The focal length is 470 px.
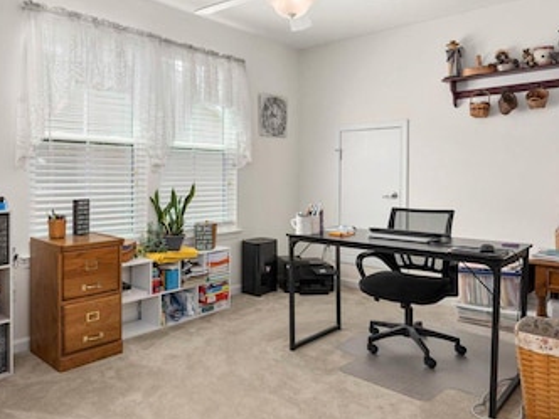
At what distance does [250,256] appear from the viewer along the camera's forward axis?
4857 millimetres

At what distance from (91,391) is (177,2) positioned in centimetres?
320

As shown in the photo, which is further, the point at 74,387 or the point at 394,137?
the point at 394,137

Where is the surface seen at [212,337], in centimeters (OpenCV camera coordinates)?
(-52, 98, 360)

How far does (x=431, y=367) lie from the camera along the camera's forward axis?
311 centimetres

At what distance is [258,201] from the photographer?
17.0 feet

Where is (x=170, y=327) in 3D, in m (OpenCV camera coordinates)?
(-0.91, 0.97, 3.82)

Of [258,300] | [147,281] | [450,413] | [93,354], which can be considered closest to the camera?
[450,413]

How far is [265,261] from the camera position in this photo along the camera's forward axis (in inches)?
192

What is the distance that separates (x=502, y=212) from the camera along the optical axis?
4.38 metres

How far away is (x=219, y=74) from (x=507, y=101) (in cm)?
262

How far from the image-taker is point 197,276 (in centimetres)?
412

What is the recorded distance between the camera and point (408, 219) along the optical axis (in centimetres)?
336

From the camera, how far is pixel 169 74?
407 centimetres

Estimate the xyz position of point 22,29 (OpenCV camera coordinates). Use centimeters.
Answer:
(-182, -127, 312)

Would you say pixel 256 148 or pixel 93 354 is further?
pixel 256 148

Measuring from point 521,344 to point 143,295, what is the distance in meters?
2.59

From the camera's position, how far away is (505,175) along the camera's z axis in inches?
171

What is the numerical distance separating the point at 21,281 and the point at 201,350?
138 cm

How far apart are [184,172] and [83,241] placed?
149cm

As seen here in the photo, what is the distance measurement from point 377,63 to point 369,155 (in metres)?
0.99

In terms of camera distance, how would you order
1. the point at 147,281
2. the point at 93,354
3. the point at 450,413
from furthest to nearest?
the point at 147,281
the point at 93,354
the point at 450,413
